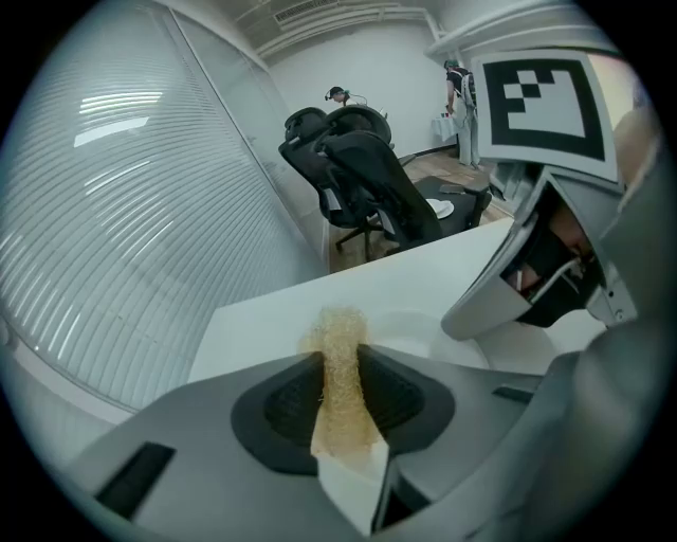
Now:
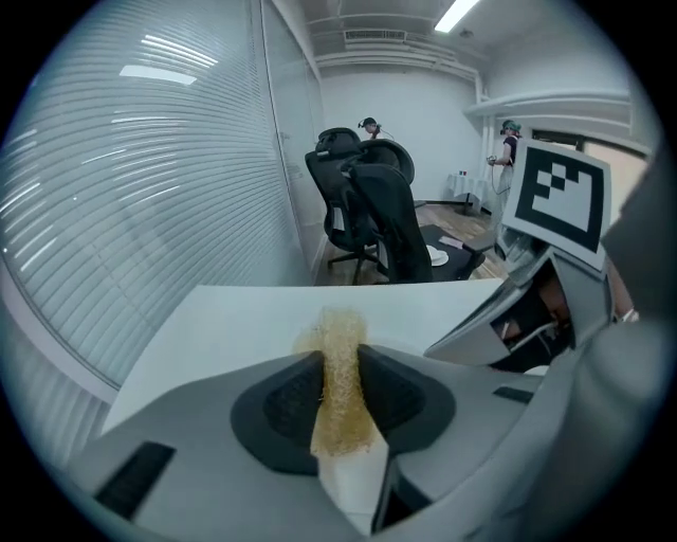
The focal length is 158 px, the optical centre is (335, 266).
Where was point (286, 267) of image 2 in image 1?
[296, 262]
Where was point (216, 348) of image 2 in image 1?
[248, 358]
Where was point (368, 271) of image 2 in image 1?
[378, 241]
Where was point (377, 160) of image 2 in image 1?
[348, 129]
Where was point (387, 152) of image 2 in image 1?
[356, 118]
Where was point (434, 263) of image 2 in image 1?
[440, 215]
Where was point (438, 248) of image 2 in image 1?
[441, 199]
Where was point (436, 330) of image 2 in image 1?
[449, 288]
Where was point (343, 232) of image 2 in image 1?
[340, 211]
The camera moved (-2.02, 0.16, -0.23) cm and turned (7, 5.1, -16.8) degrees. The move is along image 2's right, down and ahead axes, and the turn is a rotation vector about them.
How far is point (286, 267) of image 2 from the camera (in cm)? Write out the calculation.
Match in image 1: (296, 262)
Lens distortion: small
Corrected for the turn = (296, 262) rotated by (-7, -5.1, 16.8) degrees = (281, 268)
Shift in x = 281 - 286 = -5 px, too small to triangulate
Depth: about 92.4 cm
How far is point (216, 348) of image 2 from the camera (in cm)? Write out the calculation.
Match in image 1: (248, 358)
Lens distortion: too large to triangulate
Depth: about 16.7 cm
